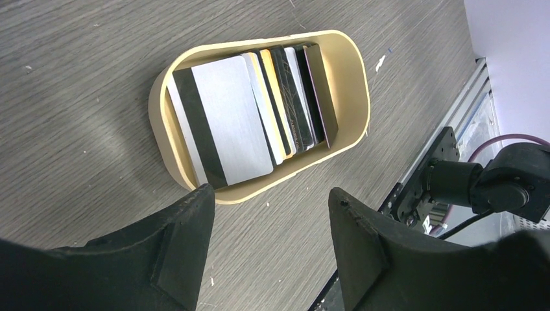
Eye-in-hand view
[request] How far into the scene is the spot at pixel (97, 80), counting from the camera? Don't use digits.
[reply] Seventeen centimetres.
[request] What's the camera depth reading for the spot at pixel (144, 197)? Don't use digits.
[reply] Nineteen centimetres.
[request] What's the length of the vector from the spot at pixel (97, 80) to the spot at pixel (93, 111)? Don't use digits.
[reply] Two centimetres.
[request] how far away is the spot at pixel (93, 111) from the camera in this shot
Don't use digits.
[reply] Seventeen centimetres.
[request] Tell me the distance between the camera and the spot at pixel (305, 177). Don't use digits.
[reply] Twenty-eight centimetres.
